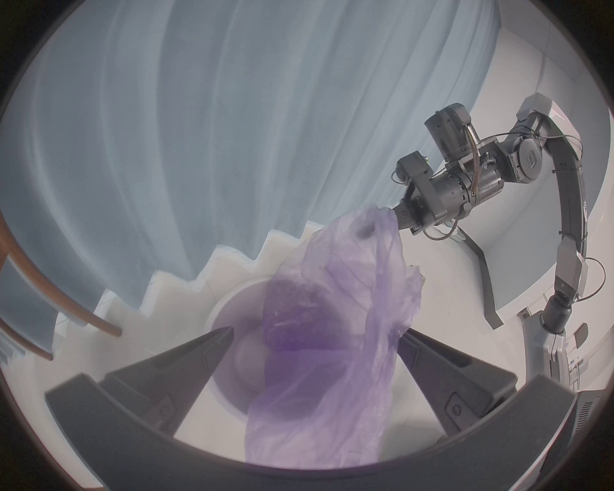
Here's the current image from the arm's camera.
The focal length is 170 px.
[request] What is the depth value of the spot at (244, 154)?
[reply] 28 cm
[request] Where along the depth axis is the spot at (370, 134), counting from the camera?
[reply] 47 cm
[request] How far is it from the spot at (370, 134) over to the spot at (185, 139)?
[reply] 53 cm
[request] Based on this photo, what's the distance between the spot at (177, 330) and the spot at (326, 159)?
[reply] 61 cm
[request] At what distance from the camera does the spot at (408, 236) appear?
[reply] 99 cm
